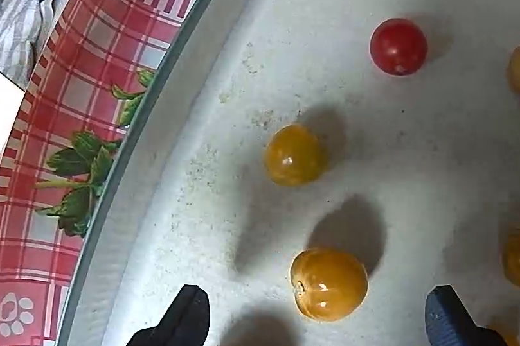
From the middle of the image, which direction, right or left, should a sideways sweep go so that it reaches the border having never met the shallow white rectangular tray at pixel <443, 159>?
left
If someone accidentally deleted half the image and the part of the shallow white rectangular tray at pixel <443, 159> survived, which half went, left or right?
left
